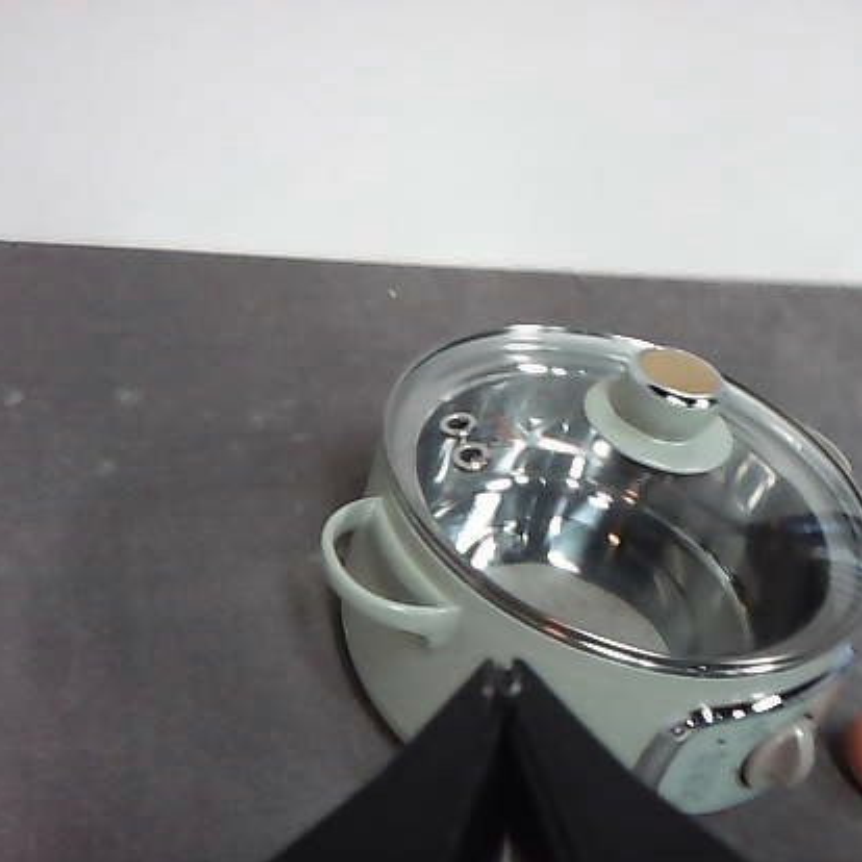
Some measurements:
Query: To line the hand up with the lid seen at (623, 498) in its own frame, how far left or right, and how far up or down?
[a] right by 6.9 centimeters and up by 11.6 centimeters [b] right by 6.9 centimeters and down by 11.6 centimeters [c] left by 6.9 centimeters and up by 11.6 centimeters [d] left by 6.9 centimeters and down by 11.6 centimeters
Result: b
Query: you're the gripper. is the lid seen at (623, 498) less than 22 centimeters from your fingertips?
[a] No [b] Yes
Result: a
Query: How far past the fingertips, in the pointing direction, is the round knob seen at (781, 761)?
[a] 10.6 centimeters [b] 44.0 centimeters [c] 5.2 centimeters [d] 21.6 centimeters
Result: d
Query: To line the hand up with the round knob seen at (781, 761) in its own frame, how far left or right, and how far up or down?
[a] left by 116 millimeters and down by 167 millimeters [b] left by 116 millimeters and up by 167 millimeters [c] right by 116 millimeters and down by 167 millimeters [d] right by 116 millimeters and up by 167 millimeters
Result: c
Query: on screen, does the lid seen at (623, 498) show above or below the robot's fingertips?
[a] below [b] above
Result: b
